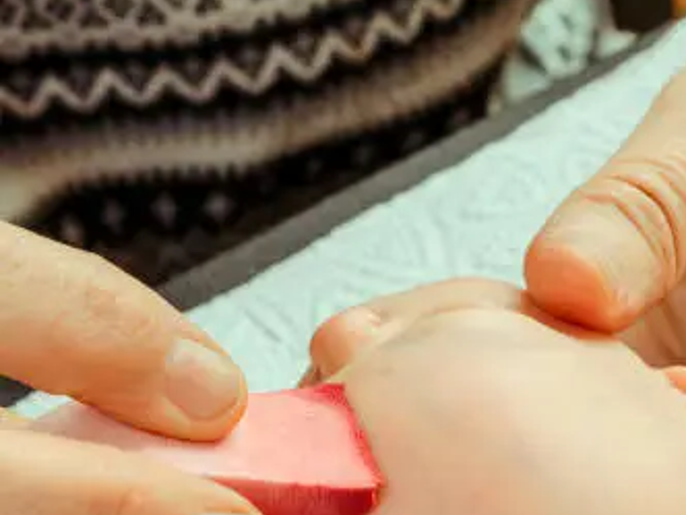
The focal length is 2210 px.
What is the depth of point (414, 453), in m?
0.352
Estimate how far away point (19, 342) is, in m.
0.328
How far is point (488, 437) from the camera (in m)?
0.350
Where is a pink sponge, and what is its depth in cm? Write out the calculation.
Position in the image: (267, 460)
Edge pixels: (44, 418), (379, 480)
Size in the image = sqrt((379 - 44)^2 + (480 - 418)^2) = 341 px
Physical size: about 5.3 cm
Depth = focal length * physical size / size in the image = 2210 * 5.3 / 341 = 34.3 cm
